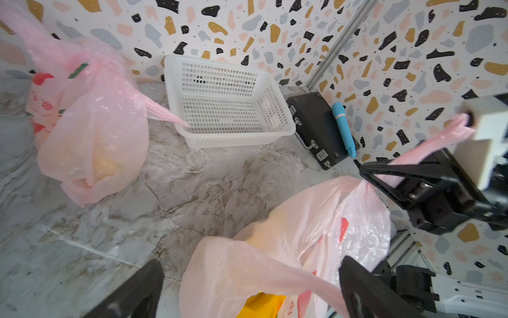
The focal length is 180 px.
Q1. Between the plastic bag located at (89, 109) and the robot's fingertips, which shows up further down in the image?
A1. The robot's fingertips are further down in the image.

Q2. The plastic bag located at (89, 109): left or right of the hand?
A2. Left, that's it.

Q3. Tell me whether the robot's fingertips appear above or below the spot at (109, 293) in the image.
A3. The robot's fingertips appear above the spot at (109, 293) in the image.

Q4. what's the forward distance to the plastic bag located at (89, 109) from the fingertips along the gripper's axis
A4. 206 millimeters along the approach axis.

